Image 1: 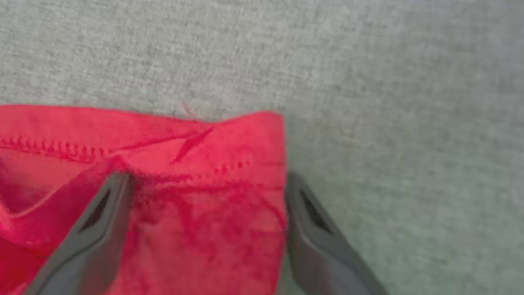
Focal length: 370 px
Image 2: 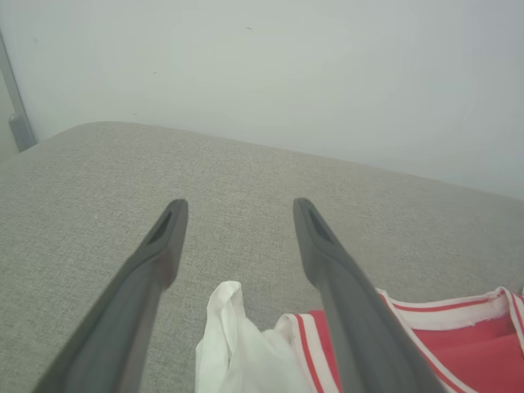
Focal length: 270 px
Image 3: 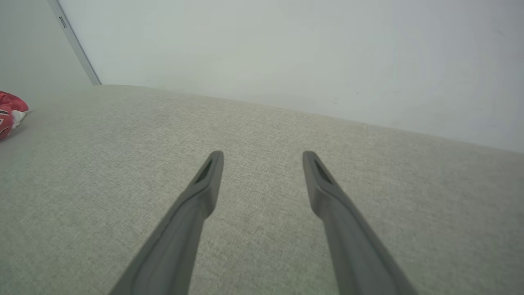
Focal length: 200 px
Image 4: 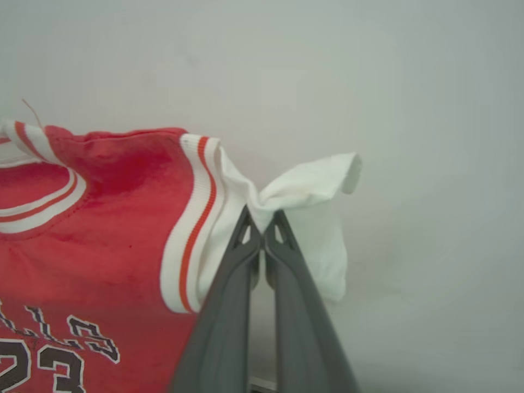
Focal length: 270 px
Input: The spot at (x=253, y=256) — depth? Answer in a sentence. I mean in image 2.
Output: I'd estimate 254 mm.
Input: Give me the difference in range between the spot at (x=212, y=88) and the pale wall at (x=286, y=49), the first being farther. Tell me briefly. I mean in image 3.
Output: Close to 159 mm.
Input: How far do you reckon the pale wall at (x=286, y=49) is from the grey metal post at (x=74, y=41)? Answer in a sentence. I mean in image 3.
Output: That's roughly 889 mm.
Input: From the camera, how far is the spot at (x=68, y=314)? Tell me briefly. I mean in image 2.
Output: 190 mm from the camera.
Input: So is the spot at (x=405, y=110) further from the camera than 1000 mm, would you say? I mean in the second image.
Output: no
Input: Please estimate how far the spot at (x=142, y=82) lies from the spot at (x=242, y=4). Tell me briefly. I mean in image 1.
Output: Approximately 37 mm.
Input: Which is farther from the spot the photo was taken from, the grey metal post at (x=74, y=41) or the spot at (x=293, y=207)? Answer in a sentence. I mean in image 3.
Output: My answer is the grey metal post at (x=74, y=41).
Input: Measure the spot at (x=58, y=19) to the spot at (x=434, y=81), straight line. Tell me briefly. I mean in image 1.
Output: Looks like 110 mm.
